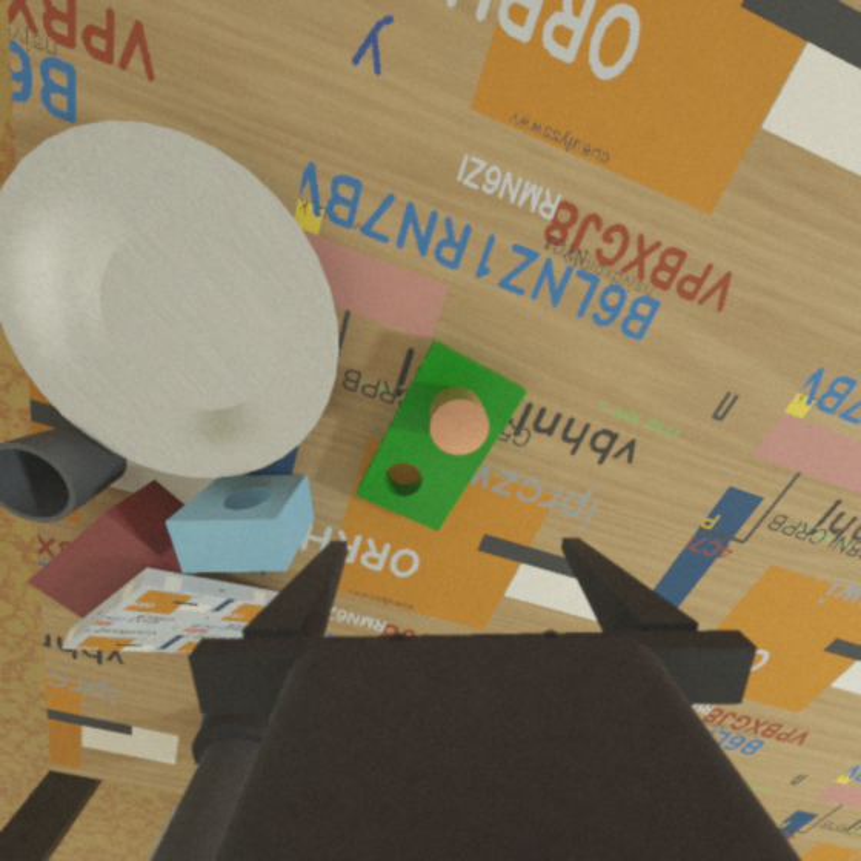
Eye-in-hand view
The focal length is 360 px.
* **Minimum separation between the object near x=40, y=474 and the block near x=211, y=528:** 0.058 meters
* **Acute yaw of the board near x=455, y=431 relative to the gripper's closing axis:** 62 degrees
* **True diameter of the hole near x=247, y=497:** 0.026 meters
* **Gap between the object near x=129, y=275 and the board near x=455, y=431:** 0.039 meters
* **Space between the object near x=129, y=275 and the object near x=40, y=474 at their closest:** 0.008 meters
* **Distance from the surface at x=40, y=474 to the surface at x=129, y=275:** 0.143 meters
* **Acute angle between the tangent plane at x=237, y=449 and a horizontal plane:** 28 degrees
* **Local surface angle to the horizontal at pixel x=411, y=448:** 0 degrees
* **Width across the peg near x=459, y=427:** 0.031 meters
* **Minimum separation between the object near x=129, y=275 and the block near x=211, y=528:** 0.010 meters
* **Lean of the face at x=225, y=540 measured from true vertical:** 90 degrees
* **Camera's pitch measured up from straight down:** 21 degrees
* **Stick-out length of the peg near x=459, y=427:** 0.027 meters
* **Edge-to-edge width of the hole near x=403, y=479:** 0.024 meters
